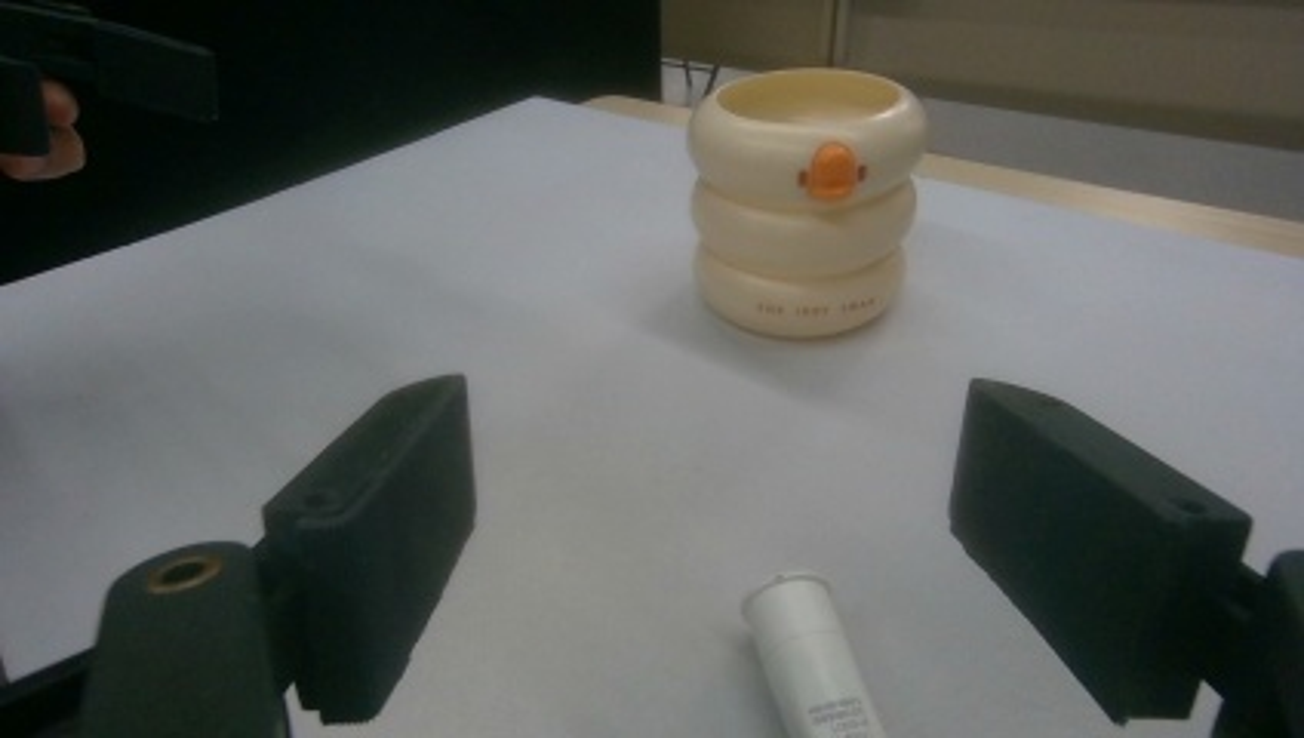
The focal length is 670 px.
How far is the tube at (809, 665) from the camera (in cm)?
17.3
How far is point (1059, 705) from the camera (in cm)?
18.0
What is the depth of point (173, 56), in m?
0.25
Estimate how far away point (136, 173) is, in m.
0.61
